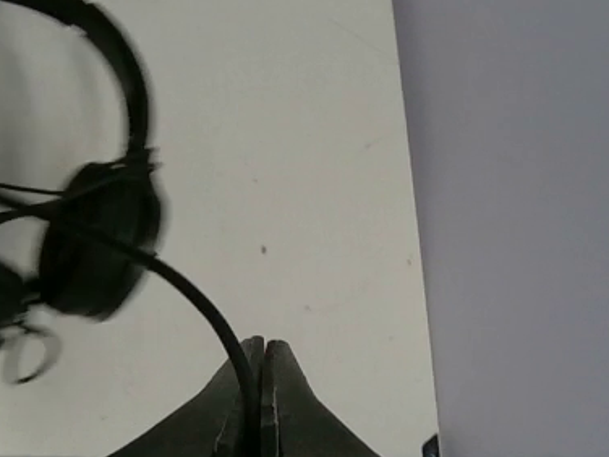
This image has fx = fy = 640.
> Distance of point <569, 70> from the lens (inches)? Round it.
roughly 21 inches
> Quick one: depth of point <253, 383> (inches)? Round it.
roughly 4 inches
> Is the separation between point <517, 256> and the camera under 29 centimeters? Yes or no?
no
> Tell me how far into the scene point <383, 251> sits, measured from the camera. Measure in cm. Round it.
roughly 63 centimeters
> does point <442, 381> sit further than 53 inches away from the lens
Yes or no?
no
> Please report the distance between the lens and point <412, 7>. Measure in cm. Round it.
roughly 63 centimeters
